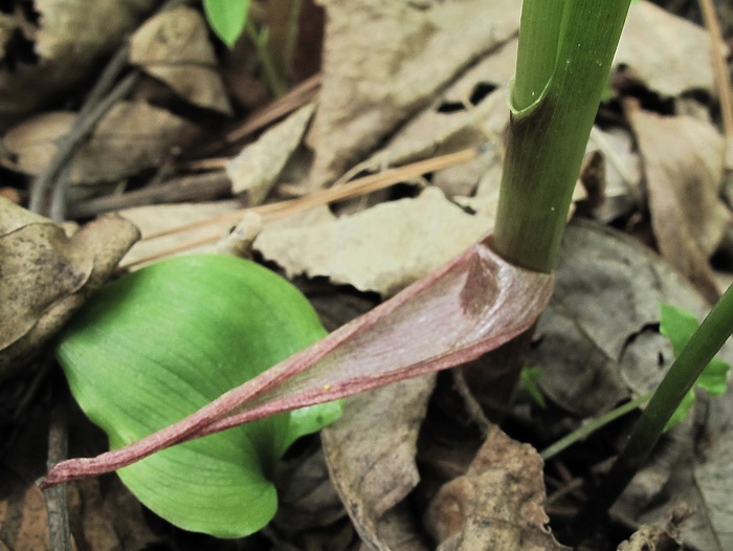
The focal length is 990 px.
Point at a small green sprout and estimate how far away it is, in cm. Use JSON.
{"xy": [184, 372], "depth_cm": 15.6}
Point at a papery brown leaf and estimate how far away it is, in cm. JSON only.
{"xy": [370, 350], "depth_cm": 14.8}
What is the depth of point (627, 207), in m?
0.205
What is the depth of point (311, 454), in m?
0.171
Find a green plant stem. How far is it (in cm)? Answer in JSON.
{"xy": [593, 426], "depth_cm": 16.5}
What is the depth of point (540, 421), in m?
0.179
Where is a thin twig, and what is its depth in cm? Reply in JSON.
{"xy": [311, 201], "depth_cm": 20.5}
